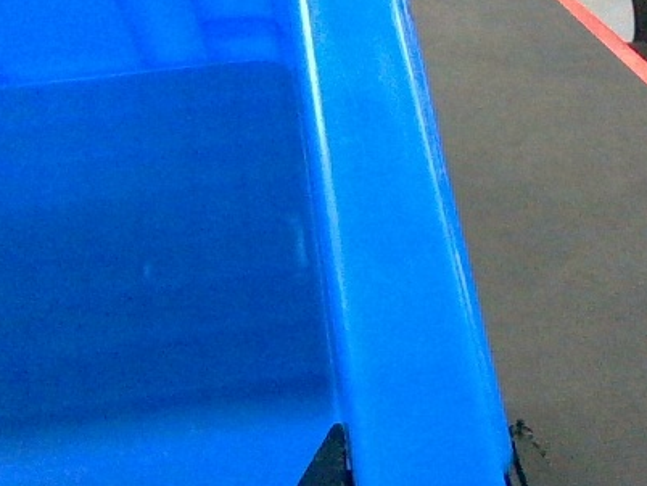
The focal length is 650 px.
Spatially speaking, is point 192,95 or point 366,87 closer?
point 366,87

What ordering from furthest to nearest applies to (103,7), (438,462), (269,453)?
(103,7)
(269,453)
(438,462)

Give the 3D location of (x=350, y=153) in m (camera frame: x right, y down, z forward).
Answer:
(0.004, -0.012, 0.085)

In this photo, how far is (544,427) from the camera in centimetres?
38.2

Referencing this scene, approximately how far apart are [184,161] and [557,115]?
1.911 ft

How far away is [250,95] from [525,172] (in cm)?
42.7

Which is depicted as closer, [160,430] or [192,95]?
[160,430]

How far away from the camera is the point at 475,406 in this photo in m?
0.072

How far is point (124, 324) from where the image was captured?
0.249 metres

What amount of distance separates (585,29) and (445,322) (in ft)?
3.239

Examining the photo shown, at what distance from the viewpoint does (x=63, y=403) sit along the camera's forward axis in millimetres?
236

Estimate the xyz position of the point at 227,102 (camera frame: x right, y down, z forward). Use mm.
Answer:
(-41, -60, 285)

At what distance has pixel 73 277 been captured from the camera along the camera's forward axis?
0.260m

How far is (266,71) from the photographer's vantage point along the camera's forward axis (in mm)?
290

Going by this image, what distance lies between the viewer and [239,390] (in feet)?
0.757

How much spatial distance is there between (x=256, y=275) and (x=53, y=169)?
0.331ft

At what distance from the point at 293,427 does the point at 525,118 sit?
0.614 metres

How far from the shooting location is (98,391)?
237 millimetres

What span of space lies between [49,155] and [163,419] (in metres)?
0.127

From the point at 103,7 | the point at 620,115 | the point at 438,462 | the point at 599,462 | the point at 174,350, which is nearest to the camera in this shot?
the point at 438,462

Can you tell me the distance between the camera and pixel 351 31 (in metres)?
0.096

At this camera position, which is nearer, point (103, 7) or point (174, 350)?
point (174, 350)

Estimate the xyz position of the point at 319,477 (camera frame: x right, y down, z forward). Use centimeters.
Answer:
(-0.1, 2.8, 7.4)
